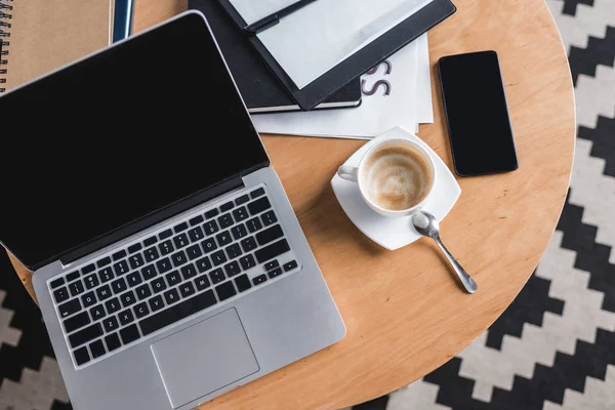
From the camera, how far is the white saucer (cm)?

98.8

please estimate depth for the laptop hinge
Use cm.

99.5

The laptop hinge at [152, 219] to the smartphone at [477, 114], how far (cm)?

40.1

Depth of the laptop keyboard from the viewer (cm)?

98.5

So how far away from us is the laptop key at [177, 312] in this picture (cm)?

98.3

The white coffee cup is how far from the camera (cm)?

95.9

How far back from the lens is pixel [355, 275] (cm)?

100.7

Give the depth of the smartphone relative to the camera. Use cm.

101.9

